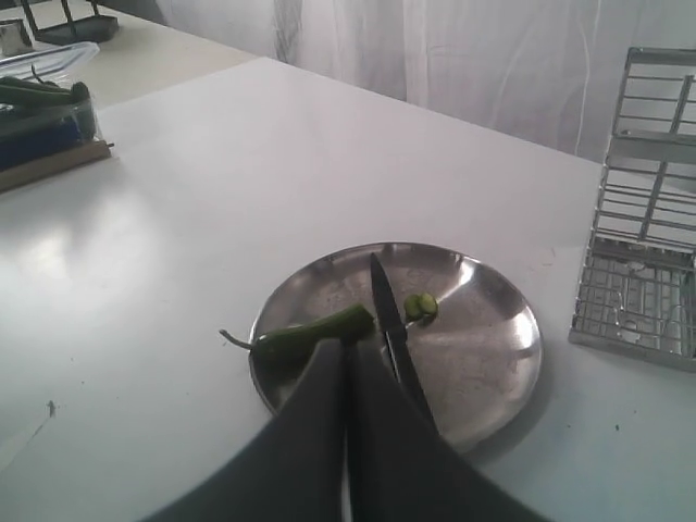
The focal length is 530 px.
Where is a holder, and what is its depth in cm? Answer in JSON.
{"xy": [646, 249], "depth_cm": 55.3}
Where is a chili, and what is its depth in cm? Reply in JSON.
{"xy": [311, 332], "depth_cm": 46.9}
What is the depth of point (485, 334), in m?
0.477
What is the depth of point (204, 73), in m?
1.252
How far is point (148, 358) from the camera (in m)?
0.520
